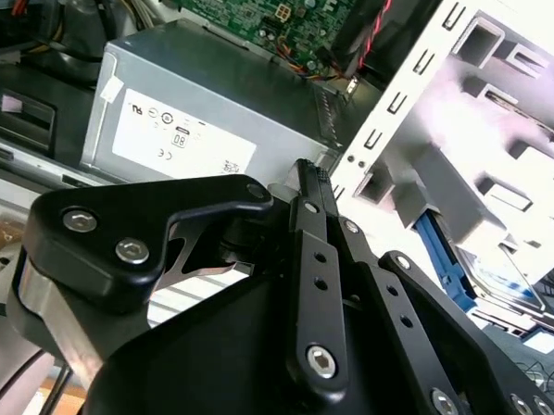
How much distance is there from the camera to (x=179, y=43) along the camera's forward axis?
0.247 meters

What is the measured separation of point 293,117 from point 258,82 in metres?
0.048

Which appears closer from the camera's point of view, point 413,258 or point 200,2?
point 200,2

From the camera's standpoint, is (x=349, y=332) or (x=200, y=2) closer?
(x=349, y=332)

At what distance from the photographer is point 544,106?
34.3 centimetres

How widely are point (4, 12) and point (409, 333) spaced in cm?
34.4

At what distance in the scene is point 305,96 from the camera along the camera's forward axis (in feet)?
0.933

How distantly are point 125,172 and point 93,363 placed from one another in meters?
0.180

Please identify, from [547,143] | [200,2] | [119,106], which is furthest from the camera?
[547,143]

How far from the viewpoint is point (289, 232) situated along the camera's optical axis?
0.107m

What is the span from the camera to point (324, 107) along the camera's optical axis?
11.10 inches

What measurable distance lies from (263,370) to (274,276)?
28mm

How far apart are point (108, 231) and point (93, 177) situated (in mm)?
168

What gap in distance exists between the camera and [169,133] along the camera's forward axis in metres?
0.214

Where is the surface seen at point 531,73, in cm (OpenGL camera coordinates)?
(21.6, 11.4, -30.6)

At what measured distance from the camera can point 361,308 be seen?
94 millimetres

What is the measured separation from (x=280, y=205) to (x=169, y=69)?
0.391 feet

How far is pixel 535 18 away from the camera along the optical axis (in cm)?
30.8

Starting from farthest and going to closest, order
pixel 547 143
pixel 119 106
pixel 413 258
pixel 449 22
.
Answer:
pixel 413 258, pixel 547 143, pixel 119 106, pixel 449 22

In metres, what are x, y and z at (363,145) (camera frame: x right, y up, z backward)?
(0.047, 0.033, -0.196)

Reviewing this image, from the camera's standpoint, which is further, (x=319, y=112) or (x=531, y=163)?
(x=531, y=163)

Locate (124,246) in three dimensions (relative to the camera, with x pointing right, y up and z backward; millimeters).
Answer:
(-31, -8, -75)

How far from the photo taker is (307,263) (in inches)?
3.51
